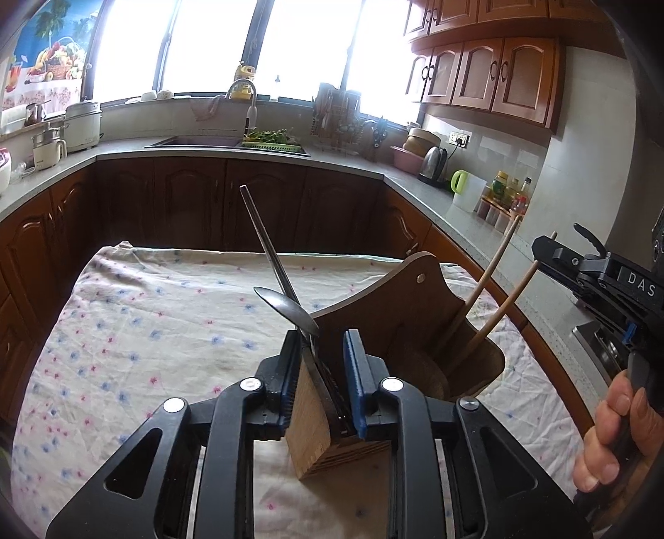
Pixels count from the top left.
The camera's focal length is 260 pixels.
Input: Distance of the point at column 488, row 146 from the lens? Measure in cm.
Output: about 105.3 cm
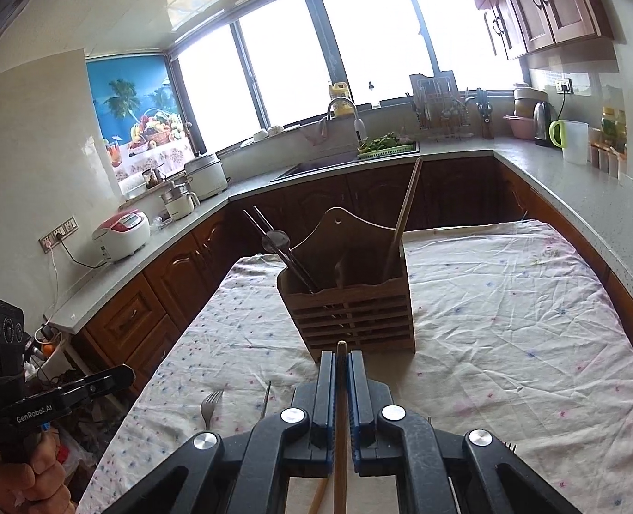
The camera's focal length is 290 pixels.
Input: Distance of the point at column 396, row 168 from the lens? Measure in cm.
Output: about 123.0 cm
